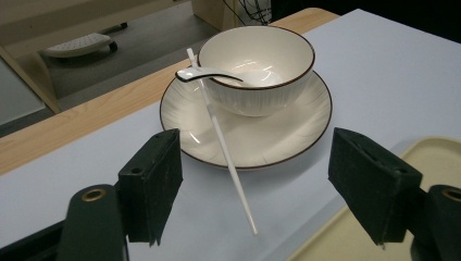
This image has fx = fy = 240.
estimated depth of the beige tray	7.0 inches
